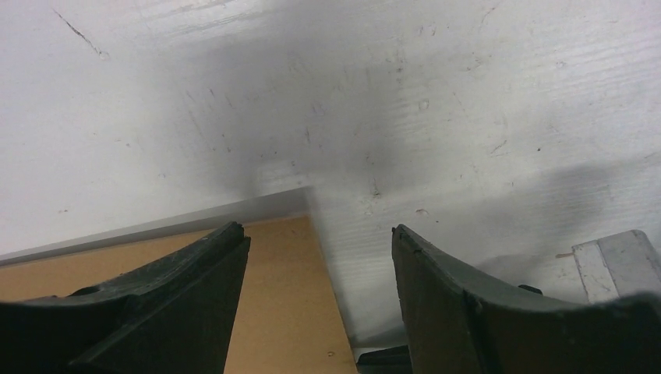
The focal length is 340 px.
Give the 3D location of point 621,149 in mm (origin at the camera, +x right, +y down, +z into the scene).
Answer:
(138, -19, 157)

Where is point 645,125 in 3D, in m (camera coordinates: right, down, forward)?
(0.142, -0.030, 0.150)

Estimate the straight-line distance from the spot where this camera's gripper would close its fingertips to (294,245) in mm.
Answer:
32

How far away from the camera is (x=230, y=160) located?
15.2cm

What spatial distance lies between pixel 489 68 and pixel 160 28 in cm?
12.7

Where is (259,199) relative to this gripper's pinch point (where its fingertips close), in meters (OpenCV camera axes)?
(-0.028, -0.013, 0.014)

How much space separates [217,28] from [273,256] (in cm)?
11.1

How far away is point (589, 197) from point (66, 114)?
0.810ft

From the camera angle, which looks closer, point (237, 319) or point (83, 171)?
point (83, 171)

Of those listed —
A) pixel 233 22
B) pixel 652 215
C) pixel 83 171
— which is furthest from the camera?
pixel 652 215

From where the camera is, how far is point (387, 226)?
0.176 meters

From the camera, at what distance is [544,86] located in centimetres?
13.8

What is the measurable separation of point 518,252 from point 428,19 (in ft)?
0.458

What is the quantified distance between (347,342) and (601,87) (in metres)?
0.196

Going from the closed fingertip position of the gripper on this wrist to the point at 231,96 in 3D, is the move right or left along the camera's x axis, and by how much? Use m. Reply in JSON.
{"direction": "left", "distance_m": 0.034}

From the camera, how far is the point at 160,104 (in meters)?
0.136

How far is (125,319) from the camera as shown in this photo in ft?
0.207

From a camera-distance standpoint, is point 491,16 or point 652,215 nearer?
point 491,16

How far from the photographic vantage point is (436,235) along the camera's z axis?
0.182m

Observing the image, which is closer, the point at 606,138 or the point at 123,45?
the point at 123,45

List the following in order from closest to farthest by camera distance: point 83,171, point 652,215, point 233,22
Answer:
point 233,22, point 83,171, point 652,215

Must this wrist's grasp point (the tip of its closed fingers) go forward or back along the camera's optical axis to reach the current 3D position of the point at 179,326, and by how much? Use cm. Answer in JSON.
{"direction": "back", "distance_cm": 6.5}

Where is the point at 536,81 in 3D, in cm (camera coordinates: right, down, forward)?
(8.6, -4.5, 13.7)

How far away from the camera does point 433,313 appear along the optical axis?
8.8cm

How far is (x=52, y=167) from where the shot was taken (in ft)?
0.490

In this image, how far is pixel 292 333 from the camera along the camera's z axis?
0.218m

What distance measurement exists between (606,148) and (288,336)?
0.669ft
